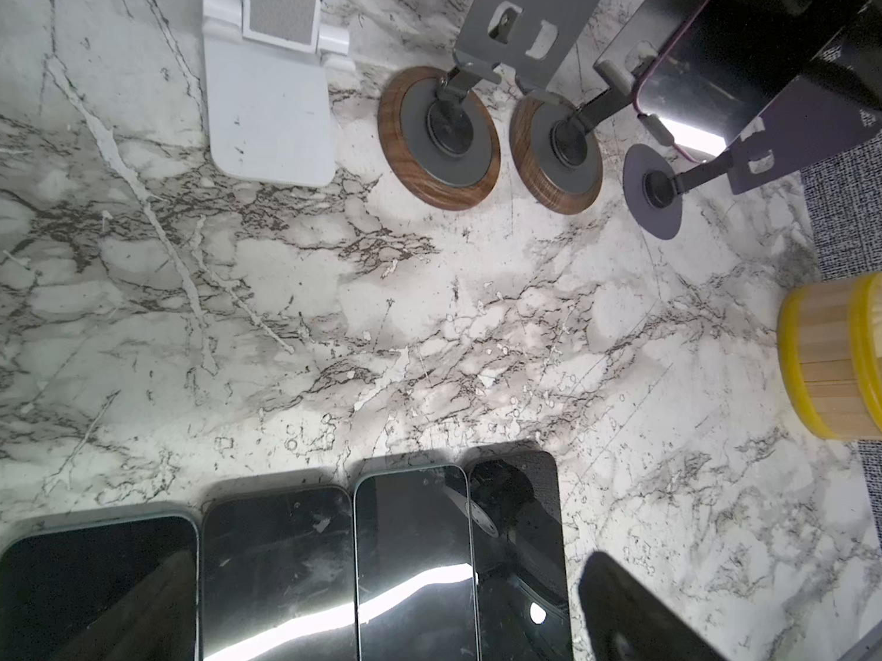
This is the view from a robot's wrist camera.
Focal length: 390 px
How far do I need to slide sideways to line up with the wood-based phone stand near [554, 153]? Roughly 13.2 cm to the right for the wood-based phone stand near [554, 153].
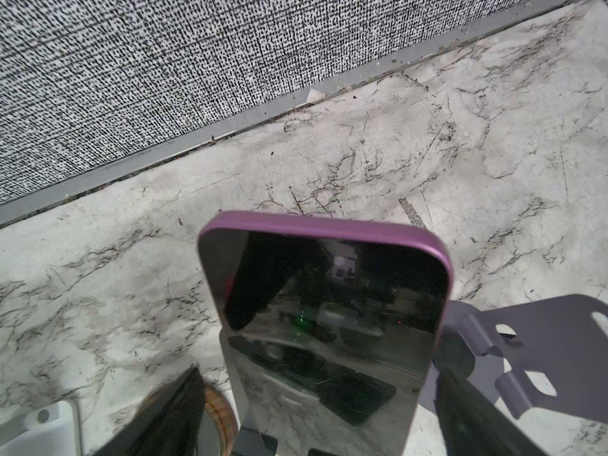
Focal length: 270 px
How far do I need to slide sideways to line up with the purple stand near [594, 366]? Roughly 12.5 cm to the right for the purple stand near [594, 366].
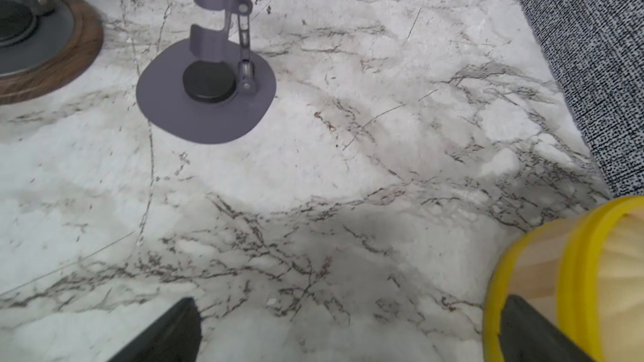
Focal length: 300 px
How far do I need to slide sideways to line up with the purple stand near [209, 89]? Roughly 8.9 cm to the left for the purple stand near [209, 89].
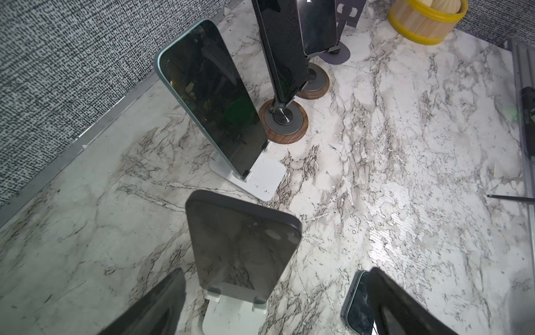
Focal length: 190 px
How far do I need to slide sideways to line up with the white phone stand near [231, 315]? Roughly 5.2 cm to the left for the white phone stand near [231, 315].
